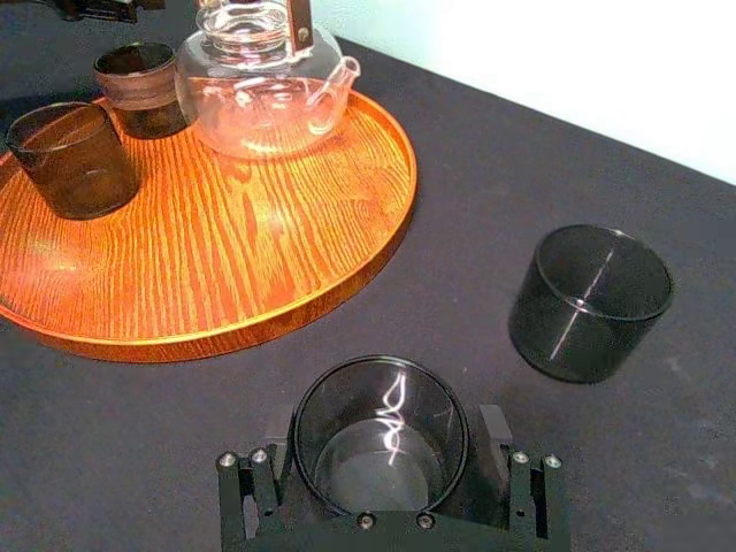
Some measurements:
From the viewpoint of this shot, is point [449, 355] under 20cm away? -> no
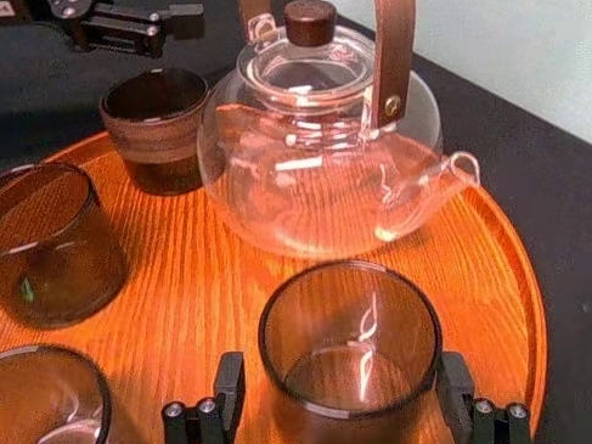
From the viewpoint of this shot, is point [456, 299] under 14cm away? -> no
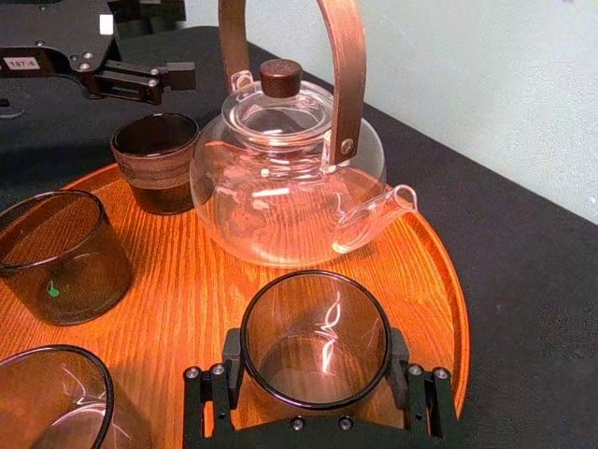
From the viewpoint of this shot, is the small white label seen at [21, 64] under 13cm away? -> no
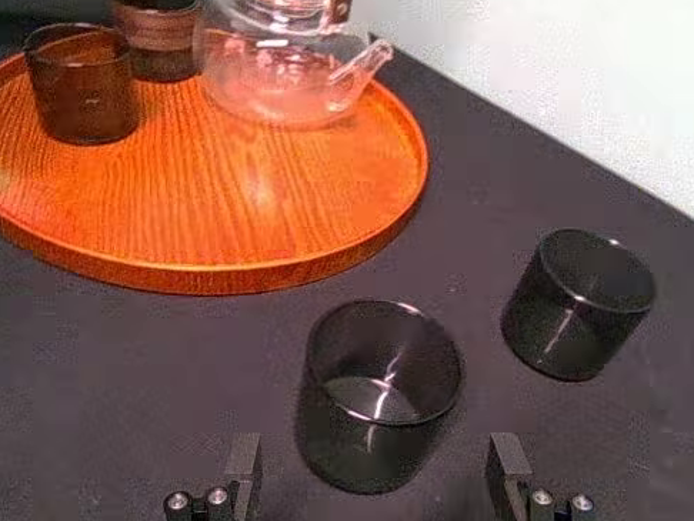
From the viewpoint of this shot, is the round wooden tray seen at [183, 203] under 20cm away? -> no
